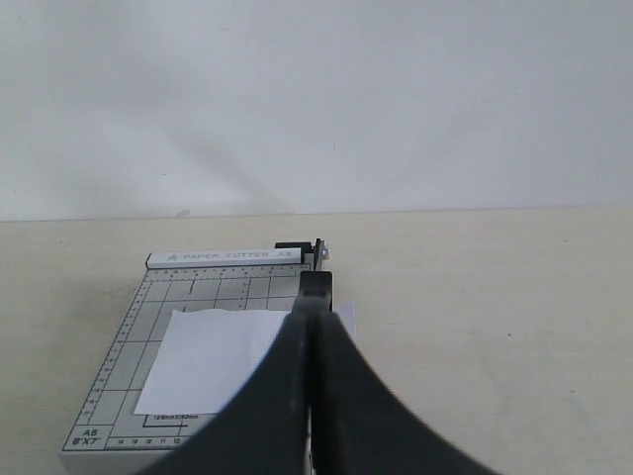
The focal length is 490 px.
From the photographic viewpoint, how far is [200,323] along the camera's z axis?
442 millimetres

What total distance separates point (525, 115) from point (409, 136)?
13.1cm

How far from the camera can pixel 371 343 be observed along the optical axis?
0.458 m

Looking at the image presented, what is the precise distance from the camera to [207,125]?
0.595 m

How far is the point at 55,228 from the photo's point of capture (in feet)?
2.179

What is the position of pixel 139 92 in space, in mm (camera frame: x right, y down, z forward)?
(-201, -138, 576)

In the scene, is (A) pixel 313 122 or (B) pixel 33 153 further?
(B) pixel 33 153

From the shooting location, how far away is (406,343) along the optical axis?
45.5 cm

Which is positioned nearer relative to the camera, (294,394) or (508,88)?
(294,394)

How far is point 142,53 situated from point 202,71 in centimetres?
6.7

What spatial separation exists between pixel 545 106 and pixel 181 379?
47.5 centimetres

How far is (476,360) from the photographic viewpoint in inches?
17.14

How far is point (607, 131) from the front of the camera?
0.569m

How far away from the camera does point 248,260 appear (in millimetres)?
507

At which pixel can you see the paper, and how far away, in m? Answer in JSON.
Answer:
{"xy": [223, 361], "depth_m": 0.403}

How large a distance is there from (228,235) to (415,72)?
0.299 metres

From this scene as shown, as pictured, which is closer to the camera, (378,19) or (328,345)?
(328,345)

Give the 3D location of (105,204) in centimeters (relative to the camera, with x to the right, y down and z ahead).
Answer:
(-28.0, -0.8, 66.9)
